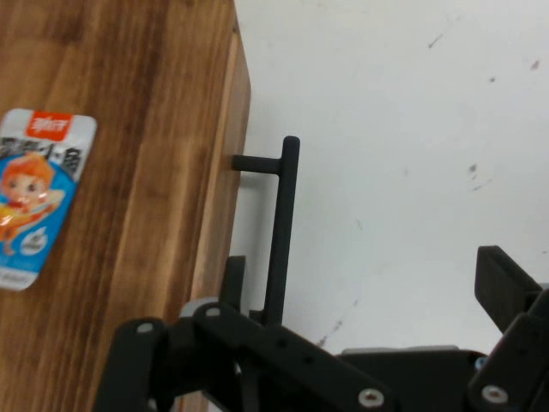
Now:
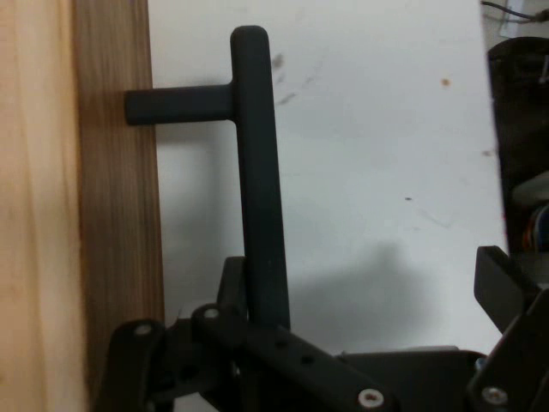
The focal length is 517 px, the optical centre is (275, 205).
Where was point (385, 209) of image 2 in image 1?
[532, 259]
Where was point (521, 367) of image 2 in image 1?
on the gripper
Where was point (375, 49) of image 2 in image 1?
[531, 175]
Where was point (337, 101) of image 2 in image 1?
[508, 198]
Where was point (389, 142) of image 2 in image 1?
[536, 224]
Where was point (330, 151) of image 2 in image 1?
[502, 224]
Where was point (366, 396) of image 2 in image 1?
on the gripper
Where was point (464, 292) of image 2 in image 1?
out of view
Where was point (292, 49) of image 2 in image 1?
[485, 168]
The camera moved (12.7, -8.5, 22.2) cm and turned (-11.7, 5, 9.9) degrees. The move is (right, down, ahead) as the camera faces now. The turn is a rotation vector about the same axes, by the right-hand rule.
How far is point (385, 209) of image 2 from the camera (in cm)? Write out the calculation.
In image 1: (532, 259)
Lens distortion: small
With the camera's turn undone = (532, 259) rotated by (11.7, -5, -9.9) degrees = (476, 114)
Disparity in y = 114 - 209 = -95 px
Pixels from centre = 114 - 205 = -91 px
Depth = (focal length * move down - pixels from centre * move ahead) / disparity = (517 * (-8.5) - (-91) * 22.2) / (-95) = (-4394.5 - (-2020.2)) / (-95) = -2374.3 / (-95) = 25.0 cm
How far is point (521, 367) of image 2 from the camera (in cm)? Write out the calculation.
In image 1: it moves with the camera, so can't triangulate
Depth by eye ~ 10.2 cm
